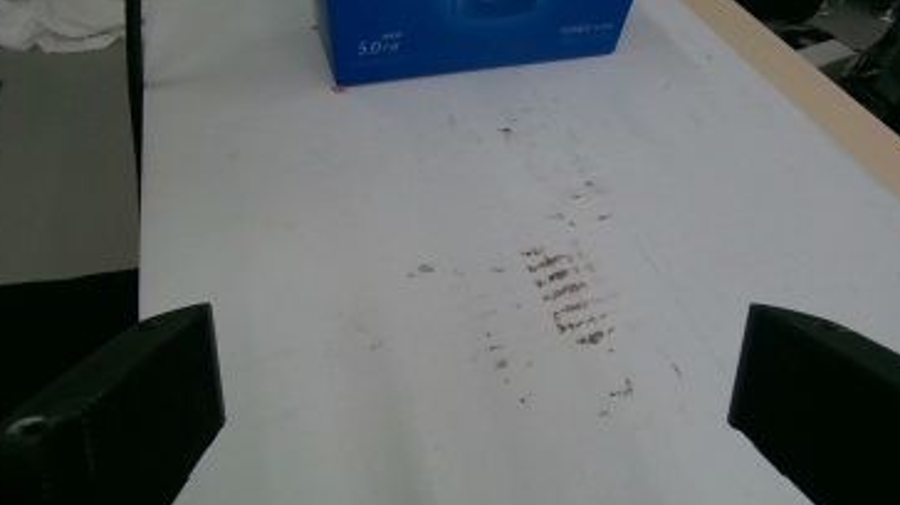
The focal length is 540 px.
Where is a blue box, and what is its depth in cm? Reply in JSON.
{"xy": [396, 38], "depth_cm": 39.9}
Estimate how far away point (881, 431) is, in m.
0.070
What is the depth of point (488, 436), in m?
0.264
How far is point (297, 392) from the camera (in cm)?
27.5
